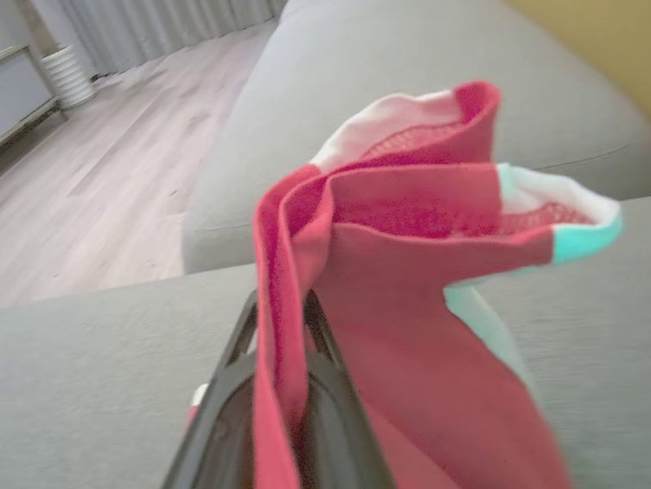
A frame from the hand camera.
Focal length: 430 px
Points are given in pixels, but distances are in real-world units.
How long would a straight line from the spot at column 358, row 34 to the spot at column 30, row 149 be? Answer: 2419 millimetres
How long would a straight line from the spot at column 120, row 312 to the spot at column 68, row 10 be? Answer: 3979 millimetres
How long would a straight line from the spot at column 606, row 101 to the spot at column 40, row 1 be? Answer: 3816 millimetres
